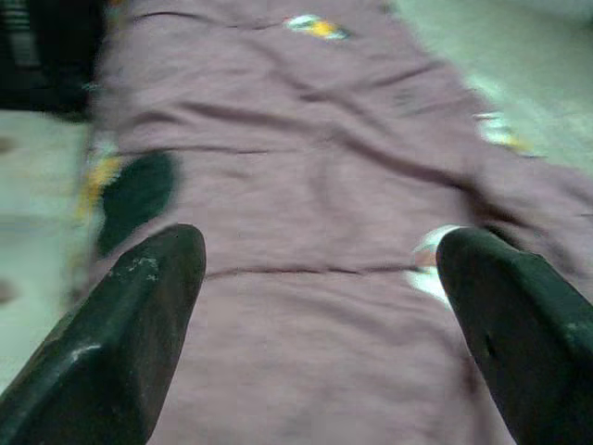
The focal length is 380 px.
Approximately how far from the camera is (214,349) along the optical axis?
20.7cm

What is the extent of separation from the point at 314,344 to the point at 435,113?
39.7cm

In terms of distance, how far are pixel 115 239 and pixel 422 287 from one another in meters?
0.233

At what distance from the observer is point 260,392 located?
19.5 cm

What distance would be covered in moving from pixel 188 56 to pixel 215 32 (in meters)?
0.084

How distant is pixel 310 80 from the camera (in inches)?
17.78

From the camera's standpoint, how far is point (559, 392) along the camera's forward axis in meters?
0.059

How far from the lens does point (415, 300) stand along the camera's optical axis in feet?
0.867

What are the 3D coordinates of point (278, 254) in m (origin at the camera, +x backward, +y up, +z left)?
(-0.261, -0.022, 0.015)

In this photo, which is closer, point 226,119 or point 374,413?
point 374,413

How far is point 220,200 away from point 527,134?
1.831ft

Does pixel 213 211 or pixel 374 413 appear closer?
pixel 374 413

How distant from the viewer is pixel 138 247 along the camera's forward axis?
0.260 feet

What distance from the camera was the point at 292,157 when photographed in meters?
0.344

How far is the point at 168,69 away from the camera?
408 mm

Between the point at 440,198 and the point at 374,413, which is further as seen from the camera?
the point at 440,198

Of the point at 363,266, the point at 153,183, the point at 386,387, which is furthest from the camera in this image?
the point at 153,183

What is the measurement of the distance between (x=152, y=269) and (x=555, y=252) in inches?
10.59

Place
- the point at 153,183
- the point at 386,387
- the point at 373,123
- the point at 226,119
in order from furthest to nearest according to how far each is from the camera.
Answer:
the point at 373,123, the point at 226,119, the point at 153,183, the point at 386,387

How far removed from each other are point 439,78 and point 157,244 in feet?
2.004

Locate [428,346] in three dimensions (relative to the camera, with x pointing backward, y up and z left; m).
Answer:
(-0.236, -0.077, -0.080)

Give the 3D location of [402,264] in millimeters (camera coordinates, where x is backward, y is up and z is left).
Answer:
(-285, -32, -77)

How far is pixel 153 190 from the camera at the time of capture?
29.7 cm
